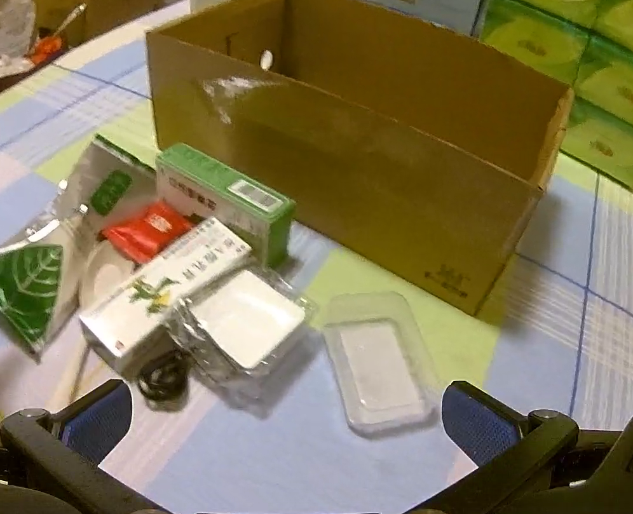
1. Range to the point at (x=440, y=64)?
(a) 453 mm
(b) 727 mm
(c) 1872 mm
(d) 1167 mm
a
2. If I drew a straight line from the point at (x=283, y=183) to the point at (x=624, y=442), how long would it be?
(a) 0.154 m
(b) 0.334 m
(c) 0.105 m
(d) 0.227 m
b
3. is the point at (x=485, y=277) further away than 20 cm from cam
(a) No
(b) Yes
b
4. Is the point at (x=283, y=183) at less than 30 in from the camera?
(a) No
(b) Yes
b
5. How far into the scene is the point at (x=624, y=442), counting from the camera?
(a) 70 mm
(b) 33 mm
a
